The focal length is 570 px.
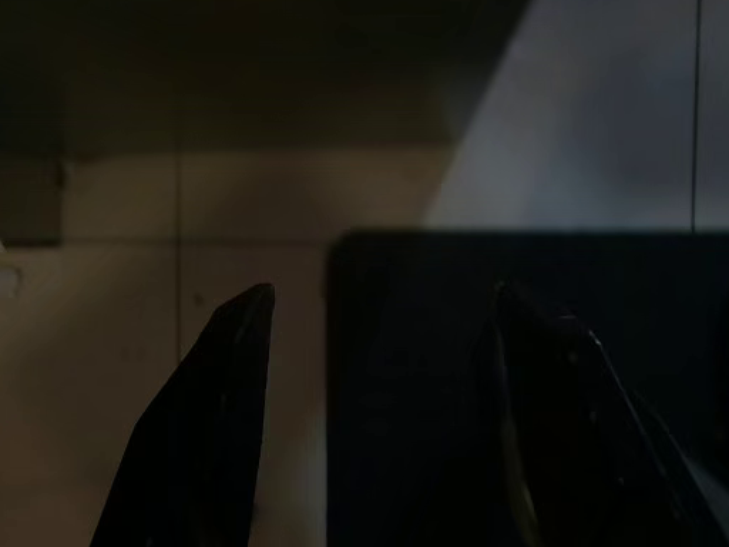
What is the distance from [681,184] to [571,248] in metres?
0.135

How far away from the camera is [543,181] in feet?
2.034

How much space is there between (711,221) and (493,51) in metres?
0.420

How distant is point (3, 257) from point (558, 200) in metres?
0.671

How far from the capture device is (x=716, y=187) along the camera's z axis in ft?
1.998

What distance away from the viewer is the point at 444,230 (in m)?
0.632

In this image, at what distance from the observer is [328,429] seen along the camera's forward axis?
0.661 meters

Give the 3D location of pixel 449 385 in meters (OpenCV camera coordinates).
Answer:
(0.095, 0.124, 0.641)

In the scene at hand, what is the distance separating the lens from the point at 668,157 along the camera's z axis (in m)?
0.611

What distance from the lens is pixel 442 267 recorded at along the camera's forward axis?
634 mm

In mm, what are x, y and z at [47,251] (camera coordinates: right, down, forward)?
(-390, -27, 684)

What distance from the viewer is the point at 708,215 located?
611 millimetres

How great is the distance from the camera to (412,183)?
632 mm

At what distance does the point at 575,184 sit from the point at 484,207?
0.101 m

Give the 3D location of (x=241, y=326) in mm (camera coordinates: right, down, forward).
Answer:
(-19, 8, 89)

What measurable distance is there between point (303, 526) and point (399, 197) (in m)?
0.399

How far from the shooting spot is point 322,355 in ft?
2.152

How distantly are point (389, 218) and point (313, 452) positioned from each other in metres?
0.284
